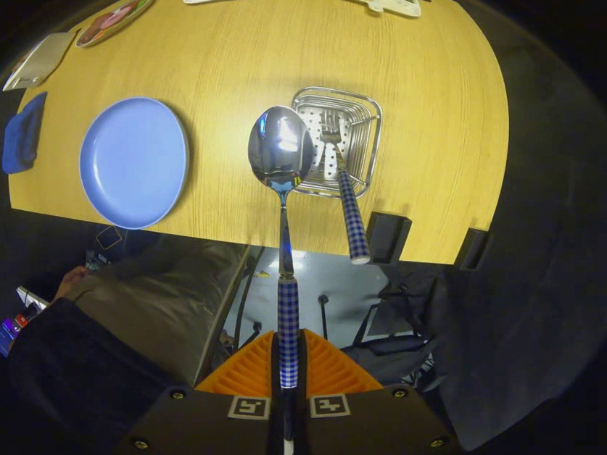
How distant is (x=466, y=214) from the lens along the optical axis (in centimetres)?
30.0

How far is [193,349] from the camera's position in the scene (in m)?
0.283

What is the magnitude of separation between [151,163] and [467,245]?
1.583 ft

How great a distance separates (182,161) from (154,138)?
0.064 m

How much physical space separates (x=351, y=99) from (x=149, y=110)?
0.843 feet

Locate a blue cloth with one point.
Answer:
[23, 133]

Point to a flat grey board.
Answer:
[39, 61]

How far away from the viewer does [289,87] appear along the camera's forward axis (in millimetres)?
240

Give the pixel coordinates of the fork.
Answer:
(344, 187)

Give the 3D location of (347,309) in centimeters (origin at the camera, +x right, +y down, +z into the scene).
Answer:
(25.6, 53.4, 127.9)

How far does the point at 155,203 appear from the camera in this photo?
27.8 cm

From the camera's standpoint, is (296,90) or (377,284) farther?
(377,284)

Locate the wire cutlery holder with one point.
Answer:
(370,126)

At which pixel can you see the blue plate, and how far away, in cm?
(134, 162), 26.0 cm

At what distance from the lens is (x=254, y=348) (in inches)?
4.40

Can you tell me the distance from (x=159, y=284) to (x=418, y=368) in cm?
102.4

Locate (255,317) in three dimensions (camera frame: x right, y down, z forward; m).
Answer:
(-0.278, 0.606, 1.283)

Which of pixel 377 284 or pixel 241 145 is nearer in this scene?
pixel 241 145

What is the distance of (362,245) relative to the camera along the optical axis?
158 mm

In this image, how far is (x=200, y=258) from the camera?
21.20 inches

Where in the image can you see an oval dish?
(114, 19)

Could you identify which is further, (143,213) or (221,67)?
(143,213)

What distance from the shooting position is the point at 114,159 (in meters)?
0.253
